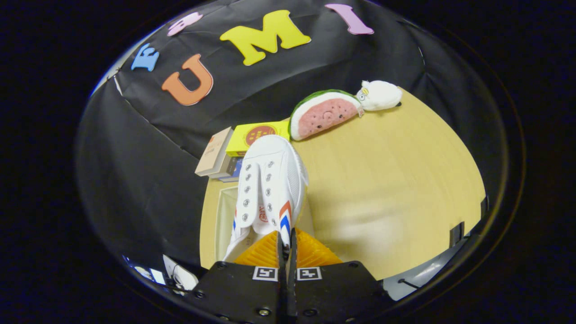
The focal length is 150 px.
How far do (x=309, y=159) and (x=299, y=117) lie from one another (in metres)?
0.172

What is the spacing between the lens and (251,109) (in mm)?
727

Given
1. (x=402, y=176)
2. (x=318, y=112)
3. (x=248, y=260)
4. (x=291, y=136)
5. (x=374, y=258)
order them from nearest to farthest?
(x=248, y=260), (x=374, y=258), (x=402, y=176), (x=318, y=112), (x=291, y=136)

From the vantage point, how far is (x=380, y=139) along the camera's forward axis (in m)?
0.415

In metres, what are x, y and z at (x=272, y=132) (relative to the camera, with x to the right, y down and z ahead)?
(-0.078, -0.148, 0.572)

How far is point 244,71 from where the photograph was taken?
547mm

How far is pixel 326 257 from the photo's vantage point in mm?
83

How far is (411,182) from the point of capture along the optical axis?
29.0 cm

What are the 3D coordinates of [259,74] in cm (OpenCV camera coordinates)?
(-16.2, -51.7, 57.4)

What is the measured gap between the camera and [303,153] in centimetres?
52.6

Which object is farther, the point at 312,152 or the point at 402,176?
the point at 312,152

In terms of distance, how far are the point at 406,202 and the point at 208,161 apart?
733 mm

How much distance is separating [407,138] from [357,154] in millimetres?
204

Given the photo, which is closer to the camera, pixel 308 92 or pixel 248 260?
pixel 248 260

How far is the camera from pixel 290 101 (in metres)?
0.707

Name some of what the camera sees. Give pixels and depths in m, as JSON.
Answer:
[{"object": "shoe", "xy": [270, 189], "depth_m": 0.148}]

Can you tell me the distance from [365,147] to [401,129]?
0.178m

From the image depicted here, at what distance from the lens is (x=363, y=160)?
404mm
